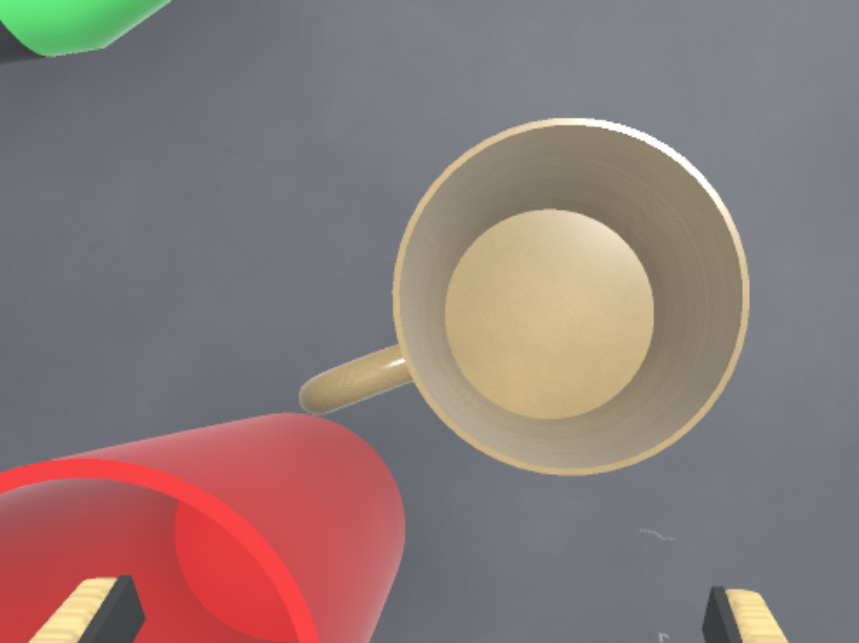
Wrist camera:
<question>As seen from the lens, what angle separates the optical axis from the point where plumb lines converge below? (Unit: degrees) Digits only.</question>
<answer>6</answer>
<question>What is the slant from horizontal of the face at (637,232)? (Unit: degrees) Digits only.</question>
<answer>82</answer>
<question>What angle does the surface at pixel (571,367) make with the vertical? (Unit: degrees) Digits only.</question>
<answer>90</answer>
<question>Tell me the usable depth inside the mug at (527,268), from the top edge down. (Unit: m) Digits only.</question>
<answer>0.069</answer>
